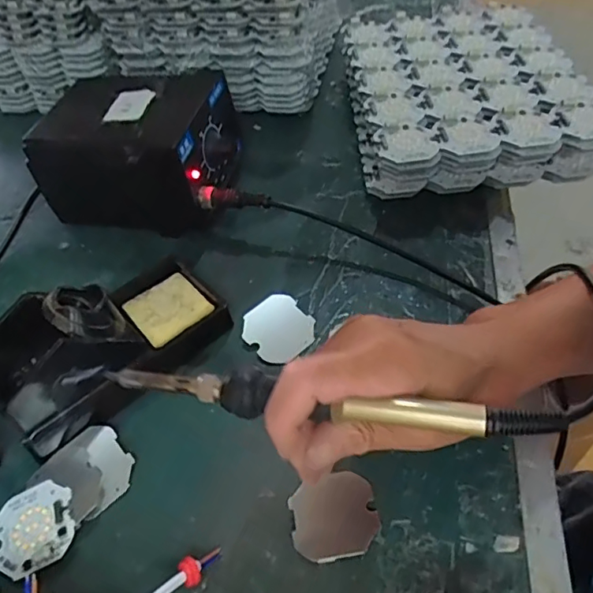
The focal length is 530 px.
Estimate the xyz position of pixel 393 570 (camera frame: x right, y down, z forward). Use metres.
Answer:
(0.051, 0.143, 0.280)

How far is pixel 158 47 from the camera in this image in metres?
0.503

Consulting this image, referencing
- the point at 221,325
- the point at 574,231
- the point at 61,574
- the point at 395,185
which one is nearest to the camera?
the point at 61,574

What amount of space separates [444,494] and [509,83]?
350 mm

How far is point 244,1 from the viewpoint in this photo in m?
0.458

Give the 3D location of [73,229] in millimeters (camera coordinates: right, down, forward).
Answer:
(-194, -58, 466)

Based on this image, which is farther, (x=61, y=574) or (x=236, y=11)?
(x=236, y=11)

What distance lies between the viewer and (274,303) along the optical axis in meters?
0.386

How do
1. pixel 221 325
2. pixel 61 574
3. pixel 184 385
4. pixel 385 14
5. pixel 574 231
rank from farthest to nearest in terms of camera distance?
1. pixel 574 231
2. pixel 385 14
3. pixel 221 325
4. pixel 61 574
5. pixel 184 385

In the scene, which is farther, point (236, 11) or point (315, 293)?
point (236, 11)

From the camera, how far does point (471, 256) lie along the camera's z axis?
16.35 inches

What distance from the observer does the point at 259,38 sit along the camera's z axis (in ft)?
1.592

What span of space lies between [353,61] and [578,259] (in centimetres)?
114.4

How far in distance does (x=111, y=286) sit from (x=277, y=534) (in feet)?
0.741

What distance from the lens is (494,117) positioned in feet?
1.416

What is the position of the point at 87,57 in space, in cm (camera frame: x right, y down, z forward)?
(-20.6, -23.6, 52.7)

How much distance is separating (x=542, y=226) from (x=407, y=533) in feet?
4.184

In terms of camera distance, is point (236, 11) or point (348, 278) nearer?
point (348, 278)

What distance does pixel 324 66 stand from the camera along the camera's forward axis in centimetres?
60.0

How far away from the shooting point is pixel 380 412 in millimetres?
230

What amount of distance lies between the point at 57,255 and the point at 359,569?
338 mm

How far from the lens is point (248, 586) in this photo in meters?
0.281

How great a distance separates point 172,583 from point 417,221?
0.313 metres
